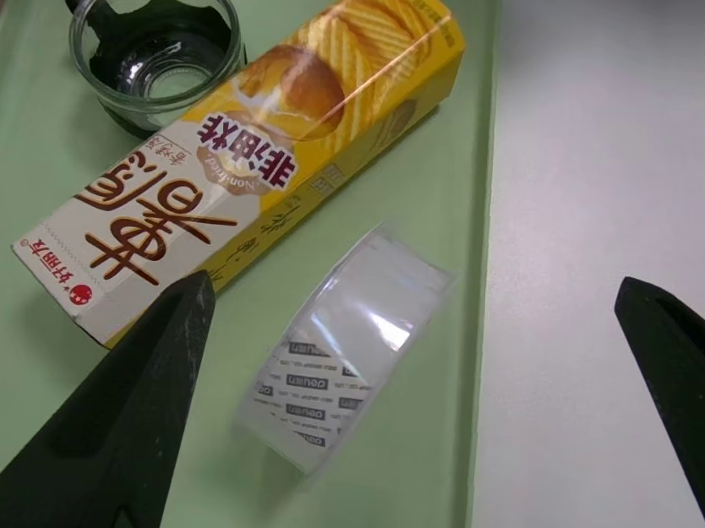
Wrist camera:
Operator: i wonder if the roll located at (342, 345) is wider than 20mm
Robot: yes
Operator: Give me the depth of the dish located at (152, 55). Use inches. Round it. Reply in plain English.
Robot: The dish located at (152, 55) appears at a camera distance of 11in.
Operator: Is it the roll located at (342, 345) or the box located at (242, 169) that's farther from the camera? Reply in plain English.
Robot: Ranking the roll located at (342, 345) and the box located at (242, 169) by depth, the farther comes out as the box.
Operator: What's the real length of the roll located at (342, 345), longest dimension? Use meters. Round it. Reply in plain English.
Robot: The longest visible dimension of the roll located at (342, 345) is 0.08m.
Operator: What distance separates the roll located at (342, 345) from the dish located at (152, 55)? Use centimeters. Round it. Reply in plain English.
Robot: A straight line from the roll located at (342, 345) to the dish located at (152, 55) would be 21cm long.
